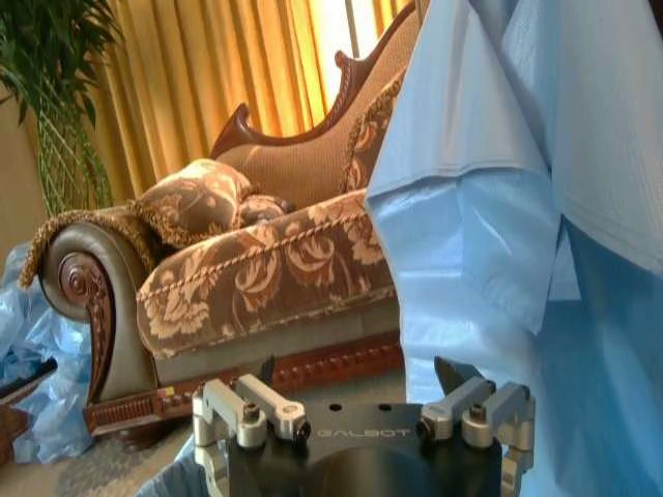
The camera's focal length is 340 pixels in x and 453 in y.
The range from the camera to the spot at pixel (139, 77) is two hundred forty-eight centimetres.
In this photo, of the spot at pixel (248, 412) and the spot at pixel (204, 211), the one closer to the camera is the spot at pixel (248, 412).
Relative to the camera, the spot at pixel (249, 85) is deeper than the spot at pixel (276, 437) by two hundred thirty-one centimetres.
